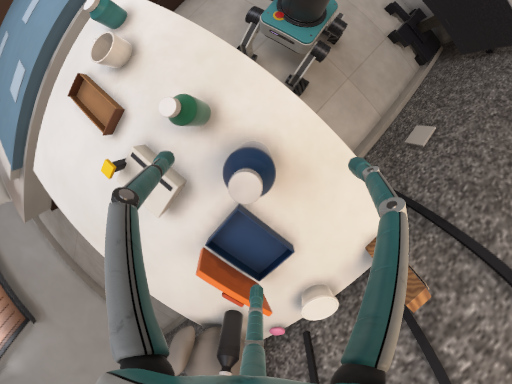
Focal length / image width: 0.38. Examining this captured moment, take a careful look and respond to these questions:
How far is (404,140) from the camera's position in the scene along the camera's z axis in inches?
28.42

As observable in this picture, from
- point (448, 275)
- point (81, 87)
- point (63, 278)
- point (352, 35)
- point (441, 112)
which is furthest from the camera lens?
point (63, 278)

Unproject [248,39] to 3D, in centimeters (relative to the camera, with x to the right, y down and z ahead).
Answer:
(-3.2, -65.5, 66.6)

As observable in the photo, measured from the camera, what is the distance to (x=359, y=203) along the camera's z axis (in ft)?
1.325

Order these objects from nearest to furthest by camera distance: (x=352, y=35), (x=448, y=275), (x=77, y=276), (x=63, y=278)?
(x=448, y=275)
(x=352, y=35)
(x=63, y=278)
(x=77, y=276)

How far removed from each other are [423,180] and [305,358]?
27.75 inches

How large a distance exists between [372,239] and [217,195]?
0.398m

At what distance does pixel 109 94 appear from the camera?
0.336m

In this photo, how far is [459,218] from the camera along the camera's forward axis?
0.317 metres

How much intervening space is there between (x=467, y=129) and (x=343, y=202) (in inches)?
24.79

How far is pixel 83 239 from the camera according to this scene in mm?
1356

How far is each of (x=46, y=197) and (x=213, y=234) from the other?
154.5cm

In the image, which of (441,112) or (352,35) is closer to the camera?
(441,112)

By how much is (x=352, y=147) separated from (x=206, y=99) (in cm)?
98.3

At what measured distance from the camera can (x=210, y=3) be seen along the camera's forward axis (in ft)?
2.590

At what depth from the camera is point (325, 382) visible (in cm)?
32.0

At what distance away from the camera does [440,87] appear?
0.609 meters

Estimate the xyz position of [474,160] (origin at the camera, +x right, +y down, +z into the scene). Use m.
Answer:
(0.677, -0.098, 0.327)

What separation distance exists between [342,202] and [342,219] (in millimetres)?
42

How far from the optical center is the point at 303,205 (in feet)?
1.339

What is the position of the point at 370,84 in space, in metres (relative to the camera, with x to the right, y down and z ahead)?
(0.696, -0.654, 0.928)

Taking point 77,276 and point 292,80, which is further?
point 77,276
